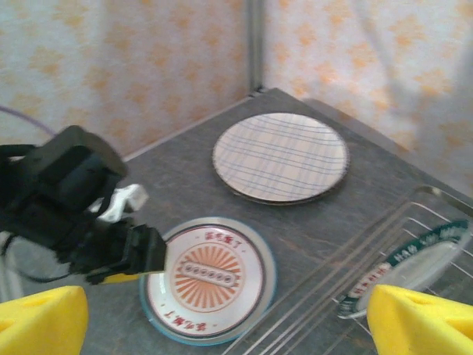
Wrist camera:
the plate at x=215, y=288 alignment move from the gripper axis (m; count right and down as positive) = (-0.016, 0.261)
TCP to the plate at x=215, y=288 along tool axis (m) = 0.268
